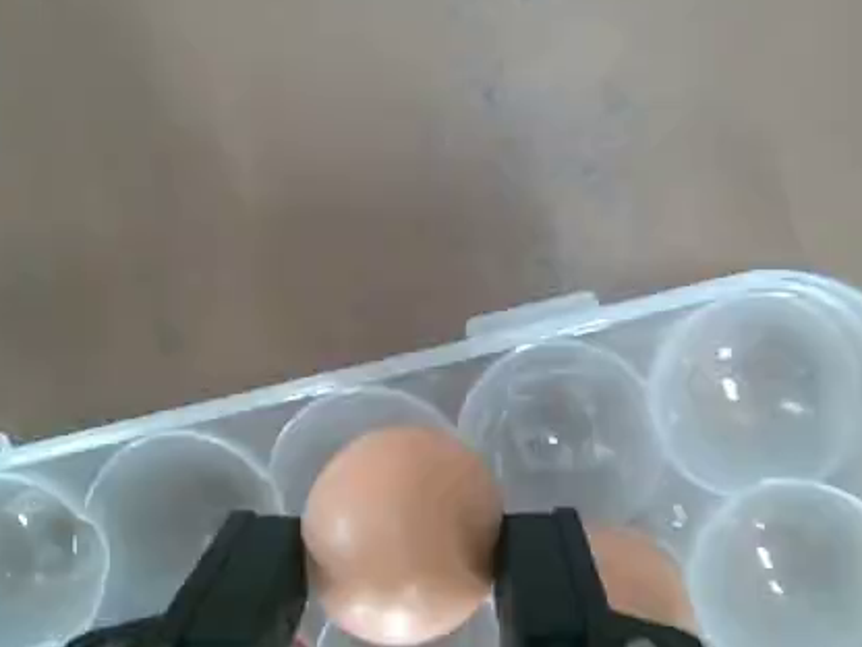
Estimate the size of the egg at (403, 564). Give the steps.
True span: about 3.5 cm
Opposite edges: (403, 428), (403, 645)
Apparent span = 645 - 428 = 217 px
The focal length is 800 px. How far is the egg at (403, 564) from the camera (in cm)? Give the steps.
Distance from the camera = focal length * true span / apparent span = 800 * 3.5 / 217 = 12.9 cm
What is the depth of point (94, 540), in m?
0.21
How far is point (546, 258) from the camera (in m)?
0.21
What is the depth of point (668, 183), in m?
0.21
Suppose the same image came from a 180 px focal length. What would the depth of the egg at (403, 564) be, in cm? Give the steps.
Distance from the camera = focal length * true span / apparent span = 180 * 3.5 / 217 = 2.9 cm
